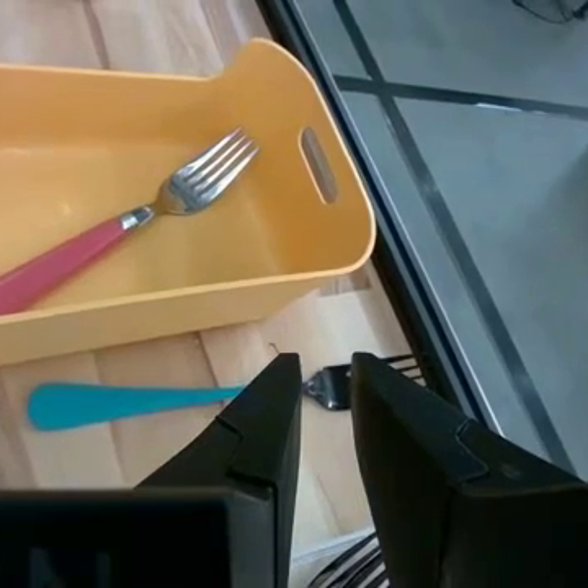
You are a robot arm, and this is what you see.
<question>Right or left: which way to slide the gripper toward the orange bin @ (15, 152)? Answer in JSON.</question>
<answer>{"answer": "left"}</answer>
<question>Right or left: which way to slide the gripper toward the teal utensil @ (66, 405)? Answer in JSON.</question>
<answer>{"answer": "left"}</answer>
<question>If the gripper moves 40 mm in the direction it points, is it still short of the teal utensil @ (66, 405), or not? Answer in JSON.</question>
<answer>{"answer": true}</answer>
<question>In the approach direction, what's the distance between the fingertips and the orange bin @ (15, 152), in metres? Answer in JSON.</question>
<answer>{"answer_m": 0.185}</answer>
